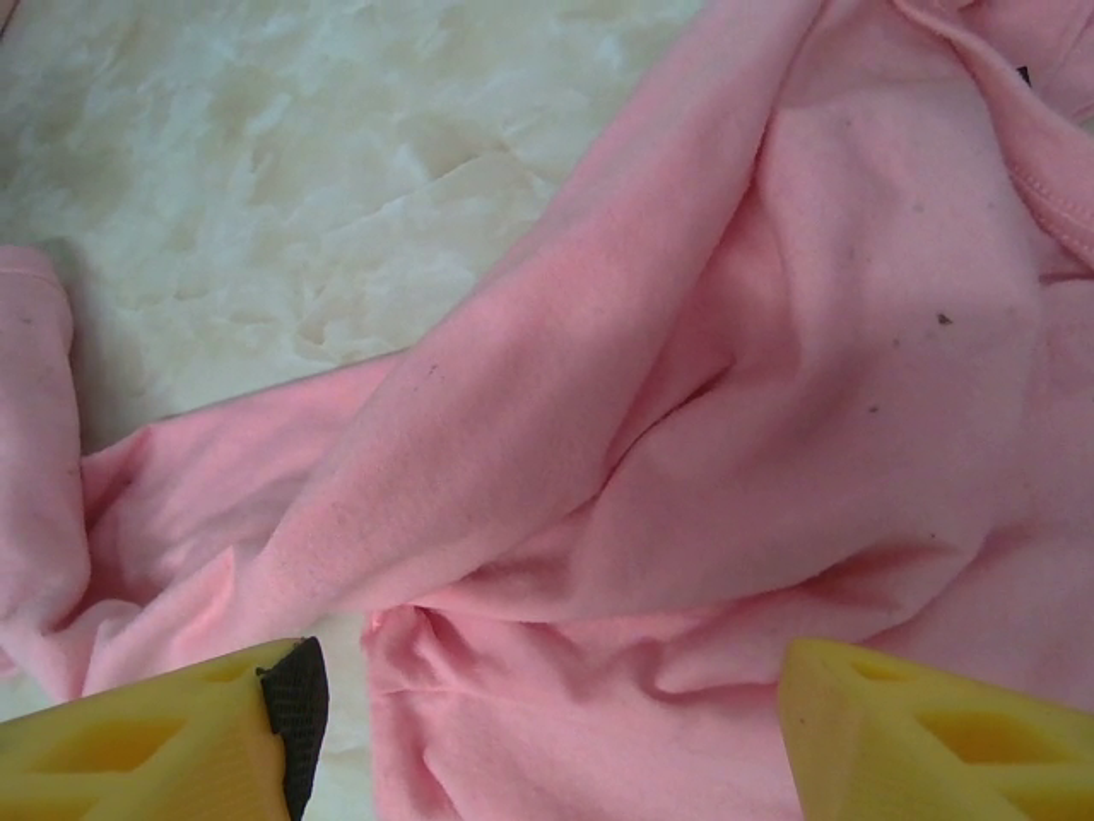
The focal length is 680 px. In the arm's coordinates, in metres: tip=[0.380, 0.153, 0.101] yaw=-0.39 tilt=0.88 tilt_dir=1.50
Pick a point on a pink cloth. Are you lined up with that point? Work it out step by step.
Pink cloth: pixel (764, 397)
Spot straight below the gripper: (662, 675)
Error right in the image ≈ 0.032 m
Error up in the image ≈ 0.063 m
Image right, in the arm's axes = (cos(yaw), sin(yaw)) = (cos(-0.39), sin(-0.39)) = (0.925, -0.380)
Image up, in the arm's axes = (-sin(yaw), cos(yaw)) = (0.380, 0.925)
Move = error right × image right + error up × image up = 0.032 × (0.925, -0.380) + 0.063 × (0.380, 0.925) = (0.054, 0.046) m
New position = tip + move = (0.380, 0.153) + (0.054, 0.046) = (0.434, 0.199) m
Distance to move = √(0.054² + 0.046²) = 0.071 m
Lined up (within 0.02 m)? 0.071 ≥ 0.02, so no
